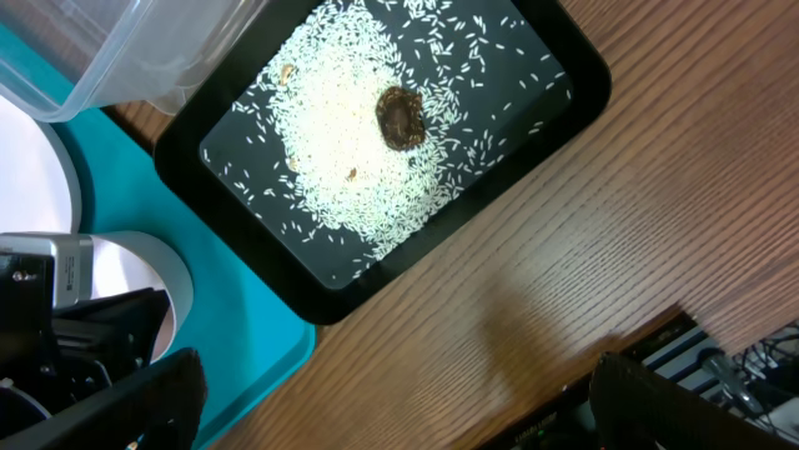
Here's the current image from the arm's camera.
- L/R of the black tray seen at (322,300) w.r.t. gripper: left
- forward reach from fingertips to the black tray (centimeters): 21.1
